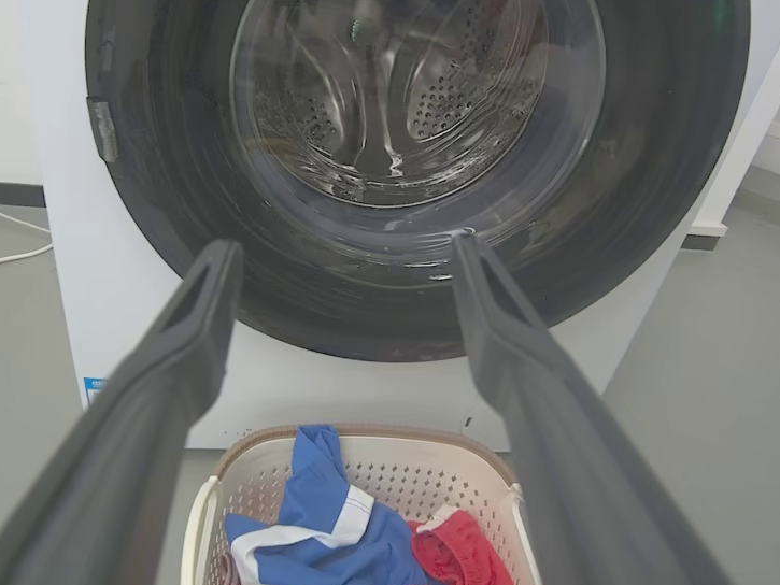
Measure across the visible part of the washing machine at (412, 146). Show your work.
Real size: about 55.5 cm
Edges: (38, 146), (723, 146)
Size in pixels = 723 - 38 = 685 px
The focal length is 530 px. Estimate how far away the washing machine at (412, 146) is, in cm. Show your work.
Distance from the camera = focal length * real size / size in pixels = 530 * 55.5 / 685 = 42.9 cm
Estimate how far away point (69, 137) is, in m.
0.424
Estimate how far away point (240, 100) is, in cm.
43.6
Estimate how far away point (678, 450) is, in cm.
77.4
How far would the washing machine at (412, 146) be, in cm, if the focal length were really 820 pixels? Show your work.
Distance from the camera = focal length * real size / size in pixels = 820 * 55.5 / 685 = 66.4 cm
